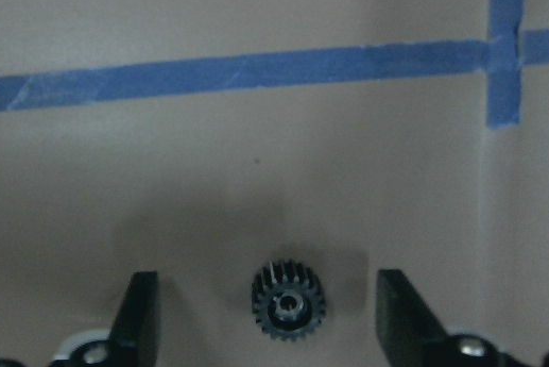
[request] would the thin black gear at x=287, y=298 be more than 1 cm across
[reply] Yes
